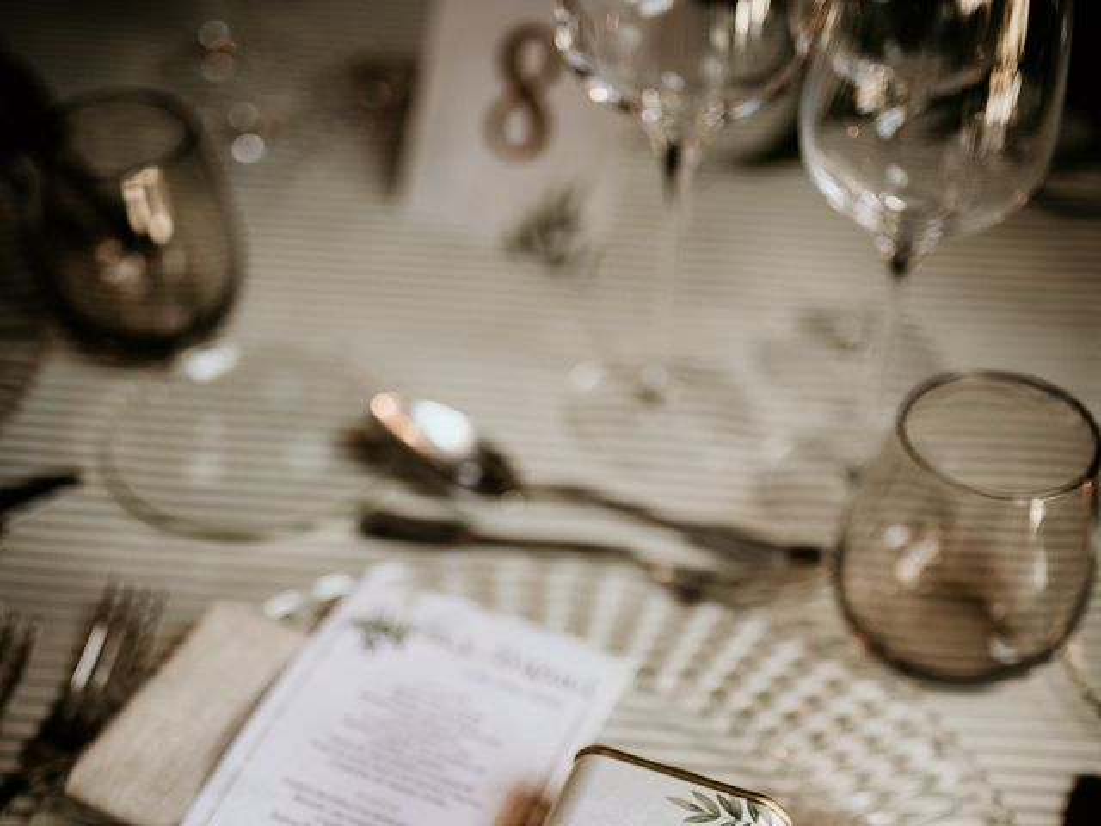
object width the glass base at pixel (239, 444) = 4 inches
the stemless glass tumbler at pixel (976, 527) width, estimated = 4 inches
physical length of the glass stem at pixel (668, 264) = 4 inches
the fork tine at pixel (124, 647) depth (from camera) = 23 inches
